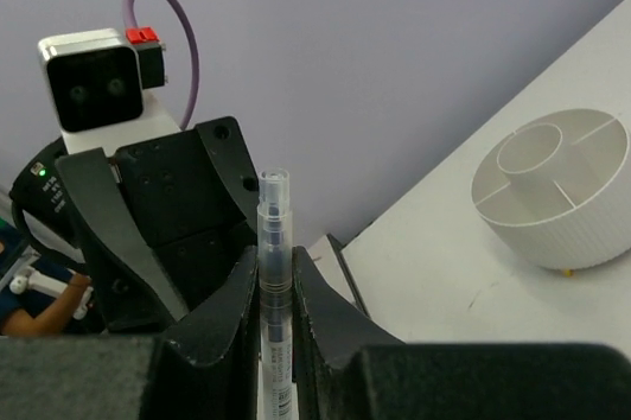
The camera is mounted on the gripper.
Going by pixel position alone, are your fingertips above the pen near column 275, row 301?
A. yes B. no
A
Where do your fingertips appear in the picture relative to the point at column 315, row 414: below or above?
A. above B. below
A
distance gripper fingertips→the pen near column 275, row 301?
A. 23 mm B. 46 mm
A
